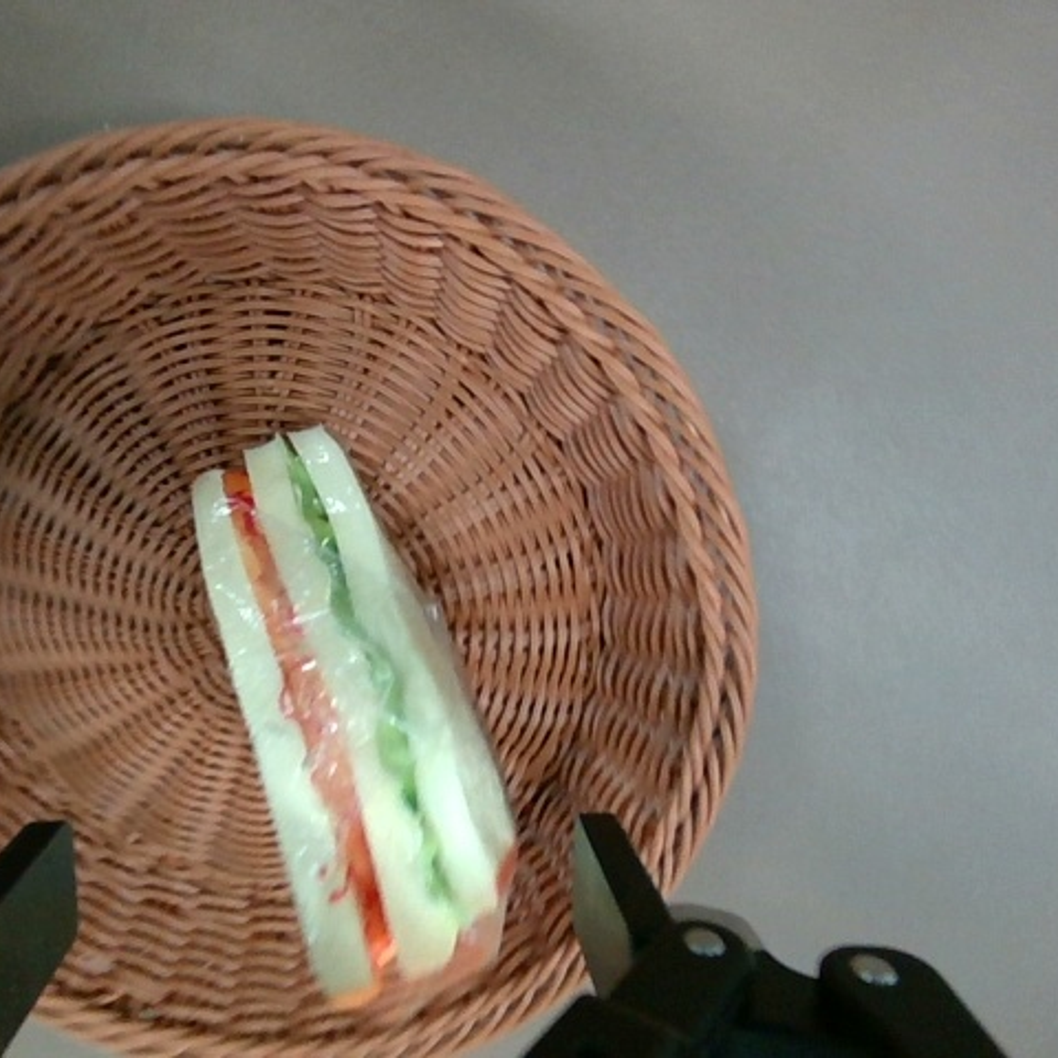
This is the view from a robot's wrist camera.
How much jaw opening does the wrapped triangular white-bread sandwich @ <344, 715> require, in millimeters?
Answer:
Approx. 54 mm
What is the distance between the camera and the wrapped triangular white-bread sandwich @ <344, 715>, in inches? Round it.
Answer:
Approx. 8 in
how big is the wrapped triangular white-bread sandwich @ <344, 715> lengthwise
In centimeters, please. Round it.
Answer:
Approx. 15 cm
